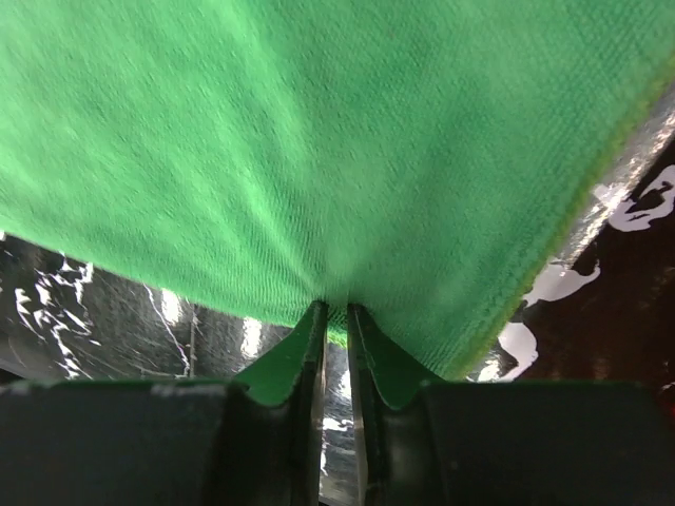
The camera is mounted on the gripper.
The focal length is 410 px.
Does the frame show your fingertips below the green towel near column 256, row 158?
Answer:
yes
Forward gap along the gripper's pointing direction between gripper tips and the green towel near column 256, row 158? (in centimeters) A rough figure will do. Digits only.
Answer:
2
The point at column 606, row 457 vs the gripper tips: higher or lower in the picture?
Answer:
lower
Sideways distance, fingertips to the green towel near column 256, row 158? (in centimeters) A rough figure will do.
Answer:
2 left
